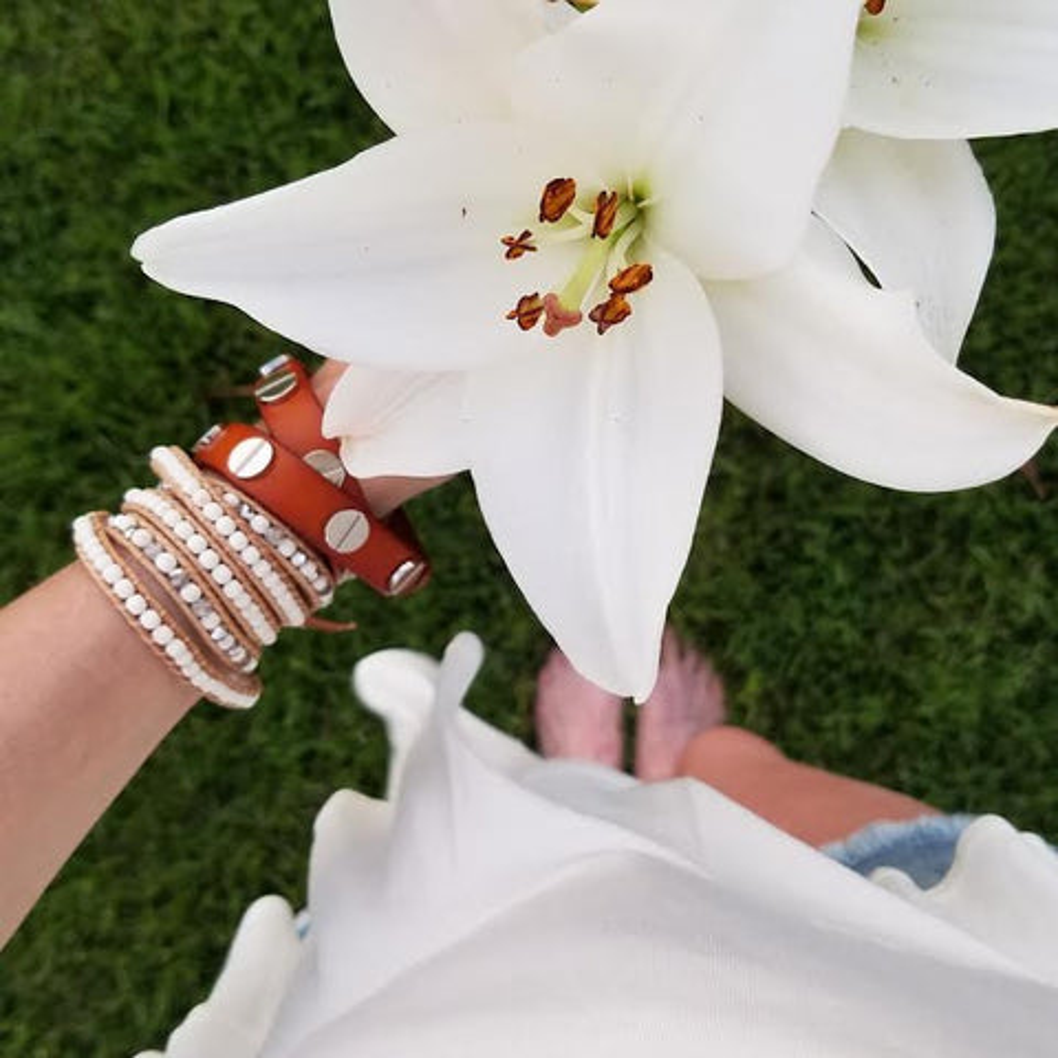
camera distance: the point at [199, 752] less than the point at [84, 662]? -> No
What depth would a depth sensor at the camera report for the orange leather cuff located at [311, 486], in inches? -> 21.9
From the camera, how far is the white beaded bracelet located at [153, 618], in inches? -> 21.5
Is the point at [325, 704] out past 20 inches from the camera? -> Yes
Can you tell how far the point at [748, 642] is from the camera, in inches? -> 31.3
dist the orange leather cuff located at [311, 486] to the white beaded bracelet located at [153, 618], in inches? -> 2.2
